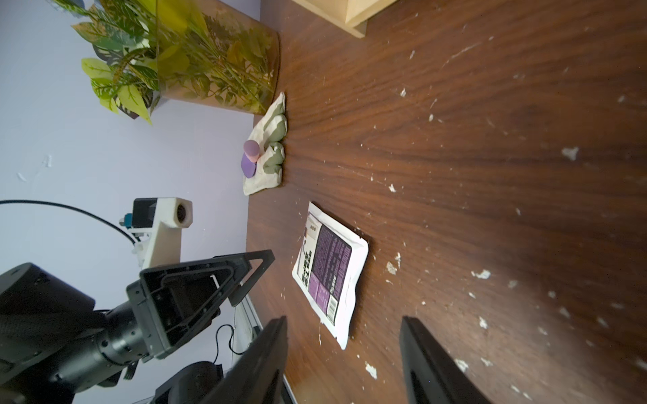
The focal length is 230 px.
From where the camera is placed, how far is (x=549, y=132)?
99 millimetres

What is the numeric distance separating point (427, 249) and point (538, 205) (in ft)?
0.201

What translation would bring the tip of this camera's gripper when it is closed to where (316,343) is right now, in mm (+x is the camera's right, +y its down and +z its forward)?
(-18, 100, 166)

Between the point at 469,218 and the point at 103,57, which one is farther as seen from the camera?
the point at 103,57

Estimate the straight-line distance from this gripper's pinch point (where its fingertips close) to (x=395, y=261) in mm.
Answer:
88

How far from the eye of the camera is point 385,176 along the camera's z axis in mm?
180

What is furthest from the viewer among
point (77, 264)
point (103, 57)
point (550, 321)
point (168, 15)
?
point (77, 264)

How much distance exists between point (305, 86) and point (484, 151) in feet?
0.818

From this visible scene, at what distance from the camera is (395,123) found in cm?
17.3

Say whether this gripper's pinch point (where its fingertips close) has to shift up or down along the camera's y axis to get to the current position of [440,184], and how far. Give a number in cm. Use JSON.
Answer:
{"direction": "up", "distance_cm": 6.1}

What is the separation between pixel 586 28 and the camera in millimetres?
91

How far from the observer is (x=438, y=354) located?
6.7cm

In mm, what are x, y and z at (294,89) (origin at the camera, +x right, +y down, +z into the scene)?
(-55, -158, 335)

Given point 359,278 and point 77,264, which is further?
point 77,264

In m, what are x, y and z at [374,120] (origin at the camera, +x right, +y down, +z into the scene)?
(0.036, -0.066, 0.191)

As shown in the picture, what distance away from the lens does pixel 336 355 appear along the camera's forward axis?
0.228 meters

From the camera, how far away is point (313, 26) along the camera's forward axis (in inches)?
11.36

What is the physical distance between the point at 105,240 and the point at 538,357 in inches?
27.74

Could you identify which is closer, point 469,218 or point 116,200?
point 469,218

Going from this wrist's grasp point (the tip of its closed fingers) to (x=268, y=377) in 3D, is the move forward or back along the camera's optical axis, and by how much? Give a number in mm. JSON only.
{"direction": "back", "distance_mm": 19}

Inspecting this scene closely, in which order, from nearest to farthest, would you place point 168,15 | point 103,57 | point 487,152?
point 487,152, point 168,15, point 103,57

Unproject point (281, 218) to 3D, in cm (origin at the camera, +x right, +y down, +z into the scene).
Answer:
(-8.1, 2.2, 36.5)

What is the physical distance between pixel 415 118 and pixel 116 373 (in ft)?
1.177

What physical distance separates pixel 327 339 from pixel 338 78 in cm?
25.9

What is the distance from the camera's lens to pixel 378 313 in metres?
0.182

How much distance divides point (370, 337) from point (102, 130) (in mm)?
611

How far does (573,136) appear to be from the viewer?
0.093 meters
